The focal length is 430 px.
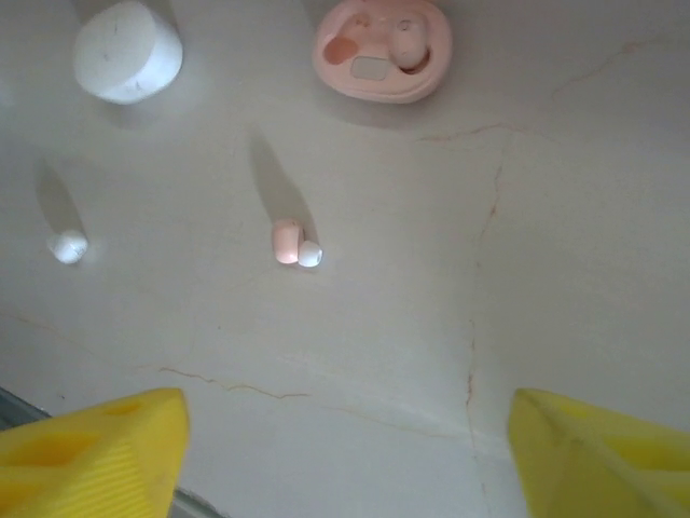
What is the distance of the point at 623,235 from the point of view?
0.524 feet

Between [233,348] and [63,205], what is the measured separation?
0.151 m

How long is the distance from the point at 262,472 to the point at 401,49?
212 millimetres

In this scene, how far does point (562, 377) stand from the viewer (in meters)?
0.169

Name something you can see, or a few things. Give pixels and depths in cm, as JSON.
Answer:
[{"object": "round white case", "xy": [127, 52], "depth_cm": 21.0}, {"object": "tiny pale pink plastic earbud", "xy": [288, 241], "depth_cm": 19.7}, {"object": "small white earbud", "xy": [68, 246], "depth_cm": 25.1}, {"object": "pebble-shaped pink charging case", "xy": [383, 49], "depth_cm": 17.2}, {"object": "pale marbled table", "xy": [561, 271], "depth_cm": 16.8}]

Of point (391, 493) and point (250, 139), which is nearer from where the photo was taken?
point (391, 493)

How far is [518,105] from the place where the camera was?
6.75 inches

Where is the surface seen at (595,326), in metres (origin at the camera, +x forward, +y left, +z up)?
(0.164, -0.099, -0.026)

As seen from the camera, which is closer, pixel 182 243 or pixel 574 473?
pixel 574 473

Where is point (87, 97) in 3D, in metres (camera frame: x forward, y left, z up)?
(0.257, 0.156, 0.099)

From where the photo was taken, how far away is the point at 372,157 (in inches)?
7.65

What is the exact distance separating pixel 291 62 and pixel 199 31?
61mm

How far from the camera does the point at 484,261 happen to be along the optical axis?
0.178m

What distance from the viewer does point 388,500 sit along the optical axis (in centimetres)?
19.6

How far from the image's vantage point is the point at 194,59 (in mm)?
228

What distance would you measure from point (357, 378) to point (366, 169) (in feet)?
0.319

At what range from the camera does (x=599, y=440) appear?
6.8 centimetres

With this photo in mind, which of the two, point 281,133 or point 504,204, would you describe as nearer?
point 504,204
